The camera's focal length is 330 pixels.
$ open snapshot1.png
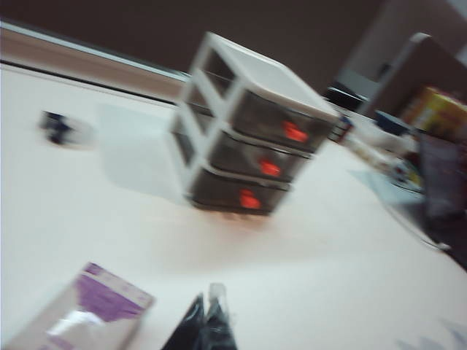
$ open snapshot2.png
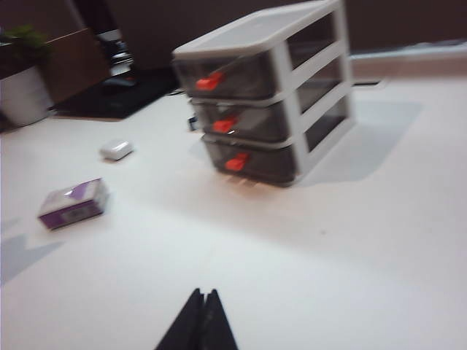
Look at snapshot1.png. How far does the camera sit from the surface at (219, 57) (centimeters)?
40.5
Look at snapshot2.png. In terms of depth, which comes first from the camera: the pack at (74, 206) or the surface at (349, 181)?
surface at (349, 181)
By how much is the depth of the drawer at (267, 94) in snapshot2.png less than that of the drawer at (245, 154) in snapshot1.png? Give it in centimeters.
5.0
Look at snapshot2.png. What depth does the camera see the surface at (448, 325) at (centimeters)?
20.8
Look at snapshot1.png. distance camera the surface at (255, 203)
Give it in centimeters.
41.0
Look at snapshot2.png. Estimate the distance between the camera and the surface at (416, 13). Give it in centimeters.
56.1
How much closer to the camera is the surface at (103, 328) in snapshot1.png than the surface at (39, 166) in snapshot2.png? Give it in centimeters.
45.1
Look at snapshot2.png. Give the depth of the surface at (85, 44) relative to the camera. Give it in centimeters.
108.3
